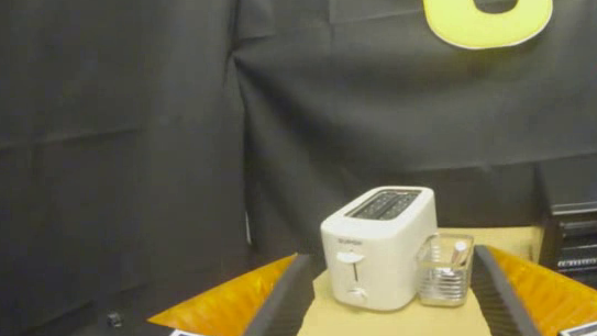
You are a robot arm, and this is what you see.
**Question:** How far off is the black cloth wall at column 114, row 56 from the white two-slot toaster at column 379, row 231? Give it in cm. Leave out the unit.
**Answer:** 64.2

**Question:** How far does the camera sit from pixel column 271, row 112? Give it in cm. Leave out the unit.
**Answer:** 91.9

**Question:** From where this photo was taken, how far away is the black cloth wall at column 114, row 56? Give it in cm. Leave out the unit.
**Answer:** 65.1

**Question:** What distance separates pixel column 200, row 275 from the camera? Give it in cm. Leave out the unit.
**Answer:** 78.5

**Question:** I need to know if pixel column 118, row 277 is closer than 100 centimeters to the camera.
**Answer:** Yes

